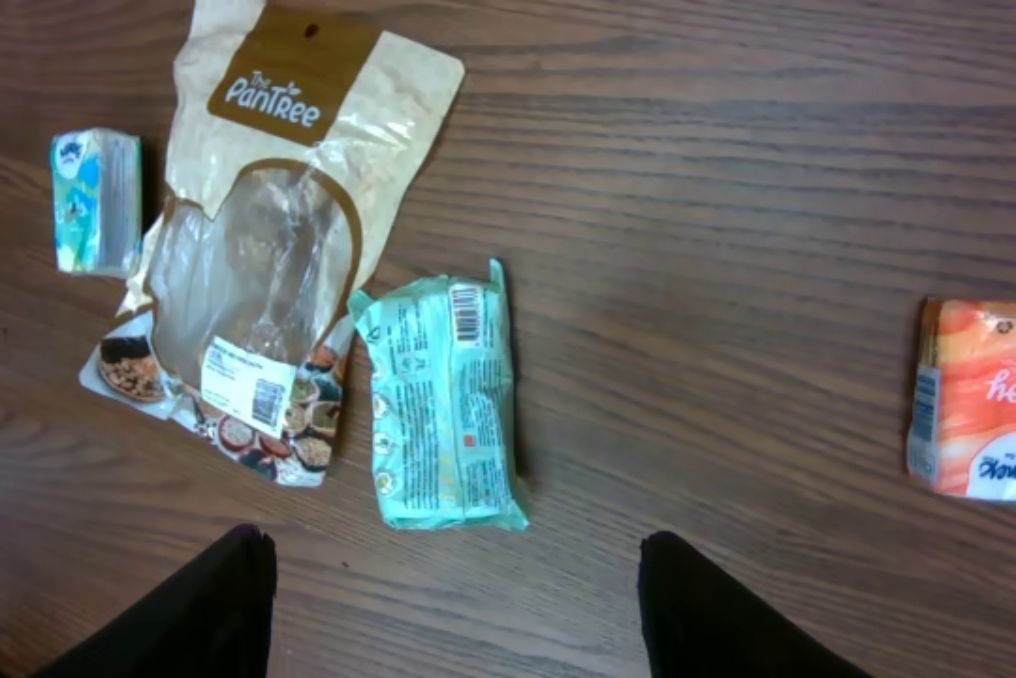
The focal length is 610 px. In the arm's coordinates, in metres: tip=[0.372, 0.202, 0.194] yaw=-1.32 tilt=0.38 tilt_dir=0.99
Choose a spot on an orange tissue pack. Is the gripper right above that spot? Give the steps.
Orange tissue pack: pixel (998, 428)
Spot straight below the gripper: (586, 350)
Error right in the image ≈ 0.153 m
Error up in the image ≈ -0.016 m
Image right, in the arm's axes = (cos(yaw), sin(yaw)) = (cos(-1.32), sin(-1.32)) = (0.248, -0.969)
Image up, in the arm's axes = (-sin(yaw), cos(yaw)) = (0.969, 0.248)
Move = error right × image right + error up × image up = 0.153 × (0.248, -0.969) + (-0.016) × (0.969, 0.248) = (0.022, -0.152) m
Goal = tip + move = (0.372, 0.202) + (0.022, -0.152) = (0.394, 0.050) m
Length of the move = √(0.022² + (-0.152)²) = 0.154 m
Lined up (within 0.02 m)? 0.154 ≥ 0.02, so no
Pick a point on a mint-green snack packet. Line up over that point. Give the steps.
Mint-green snack packet: pixel (443, 400)
Spot straight below the gripper: (586, 350)
Error right in the image ≈ -0.064 m
Error up in the image ≈ -0.024 m
Image right, in the arm's axes = (cos(yaw), sin(yaw)) = (cos(-1.32), sin(-1.32)) = (0.248, -0.969)
Image up, in the arm's axes = (-sin(yaw), cos(yaw)) = (0.969, 0.248)
Move = error right × image right + error up × image up = -0.064 × (0.248, -0.969) + (-0.024) × (0.969, 0.248) = (-0.039, 0.056) m
Goal = tip + move = (0.372, 0.202) + (-0.039, 0.056) = (0.333, 0.258) m
Length of the move = √((-0.039)² + 0.056²) = 0.068 m
Lined up already (within 0.02 m)? 0.068 ≥ 0.02, so no
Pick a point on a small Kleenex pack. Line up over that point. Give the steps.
Small Kleenex pack: pixel (96, 198)
Spot straight below the gripper: (586, 350)
Error right in the image ≈ -0.246 m
Error up in the image ≈ 0.071 m
Image right, in the arm's axes = (cos(yaw), sin(yaw)) = (cos(-1.32), sin(-1.32)) = (0.248, -0.969)
Image up, in the arm's axes = (-sin(yaw), cos(yaw)) = (0.969, 0.248)
Move = error right × image right + error up × image up = -0.246 × (0.248, -0.969) + 0.071 × (0.969, 0.248) = (0.008, 0.256) m
Goal = tip + move = (0.372, 0.202) + (0.008, 0.256) = (0.380, 0.458) m
Length of the move = √(0.008² + 0.256²) = 0.256 m
Lined up already (within 0.02 m)? 0.256 ≥ 0.02, so no
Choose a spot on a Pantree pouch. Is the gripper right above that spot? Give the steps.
Pantree pouch: pixel (275, 236)
Spot straight below the gripper: (586, 350)
Error right in the image ≈ -0.146 m
Error up in the image ≈ 0.052 m
Image right, in the arm's axes = (cos(yaw), sin(yaw)) = (cos(-1.32), sin(-1.32)) = (0.248, -0.969)
Image up, in the arm's axes = (-sin(yaw), cos(yaw)) = (0.969, 0.248)
Move = error right × image right + error up × image up = -0.146 × (0.248, -0.969) + 0.052 × (0.969, 0.248) = (0.014, 0.154) m
Goal = tip + move = (0.372, 0.202) + (0.014, 0.154) = (0.386, 0.356) m
Length of the move = √(0.014² + 0.154²) = 0.155 m
Lined up (within 0.02 m)? 0.155 ≥ 0.02, so no
